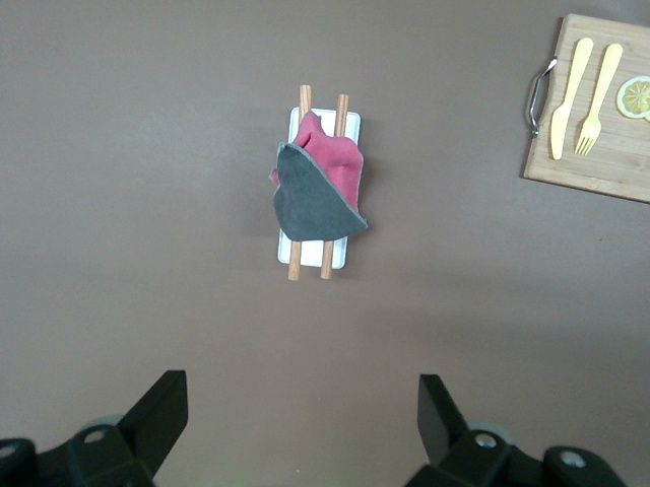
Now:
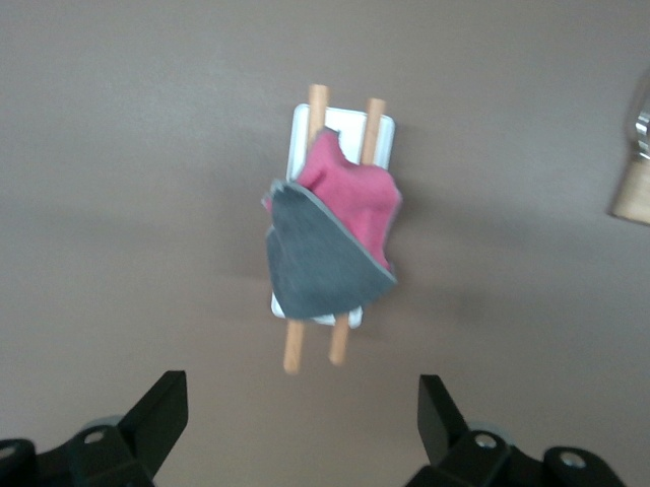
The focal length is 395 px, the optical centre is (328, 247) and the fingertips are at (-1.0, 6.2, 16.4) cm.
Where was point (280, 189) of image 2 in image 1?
[283, 147]
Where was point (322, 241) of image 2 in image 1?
[311, 182]
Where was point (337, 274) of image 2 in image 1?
[323, 208]
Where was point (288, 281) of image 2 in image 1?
[290, 212]
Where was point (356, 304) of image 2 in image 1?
[338, 235]
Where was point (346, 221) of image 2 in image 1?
[326, 171]
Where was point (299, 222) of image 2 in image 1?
[295, 169]
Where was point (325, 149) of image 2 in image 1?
[310, 122]
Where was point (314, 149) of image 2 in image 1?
[303, 123]
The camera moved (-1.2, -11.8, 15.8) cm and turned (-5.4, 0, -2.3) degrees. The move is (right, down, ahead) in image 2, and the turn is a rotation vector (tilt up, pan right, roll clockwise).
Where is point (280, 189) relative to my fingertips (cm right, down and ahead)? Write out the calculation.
In image 1: (283, 147)
Lens distortion: small
Corrected for the turn = (283, 147) rotated by (5.4, 0, 2.3) degrees = (287, 105)
Parallax in y = 105 − 189 = -84 px
Pixels from centre = 105 − 247 = -142 px
Depth = (focal length × move down − pixels from centre × move ahead) ÷ parallax = (395 × (-11.8) − (-142) × 15.8) ÷ (-84) = (-4661 − (-2243.6)) ÷ (-84) = -2417.4 ÷ (-84) = 28.8 cm
Right of the camera = (x − centre x) × depth ÷ focal length = (280 − 328) × 28.8 ÷ 395 = -3.5 cm
Down from the camera = (y − centre y) × depth ÷ focal length = (189 − 247) × 28.8 ÷ 395 = -4.2 cm
Offset = (right, down, depth) − fingertips = (-3.5, -4.2, 28.8) − (-1.0, 6.2, 16.4) = (-2.5, -10.4, 12.4) cm
Would closing now pinch that exact spot? no
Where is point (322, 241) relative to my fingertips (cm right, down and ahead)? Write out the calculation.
In image 1: (311, 182)
Lens distortion: small
Corrected for the turn = (311, 182) rotated by (5.4, 0, 2.3) degrees = (314, 142)
Parallax in y = 142 − 241 = -99 px
Pixels from centre = 142 − 247 = -105 px
Depth = (focal length × move down − pixels from centre × move ahead) ÷ parallax = (395 × (-11.8) − (-105) × 15.8) ÷ (-99) = (-4661 − (-1659)) ÷ (-99) = -3002 ÷ (-99) = 30.3 cm
Right of the camera = (x − centre x) × depth ÷ focal length = (322 − 328) × 30.3 ÷ 395 = -0.5 cm
Down from the camera = (y − centre y) × depth ÷ focal length = (241 − 247) × 30.3 ÷ 395 = -0.5 cm
Offset = (right, down, depth) − fingertips = (-0.5, -0.5, 30.3) − (-1.0, 6.2, 16.4) = (0.5, -6.7, 13.9) cm
Would closing now pinch that exact spot? no
